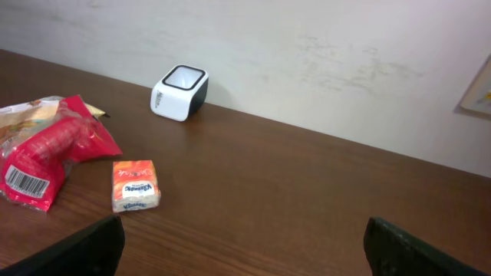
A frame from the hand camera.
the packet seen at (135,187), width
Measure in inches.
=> about 2.0 inches
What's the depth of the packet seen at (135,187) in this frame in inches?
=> about 11.9 inches
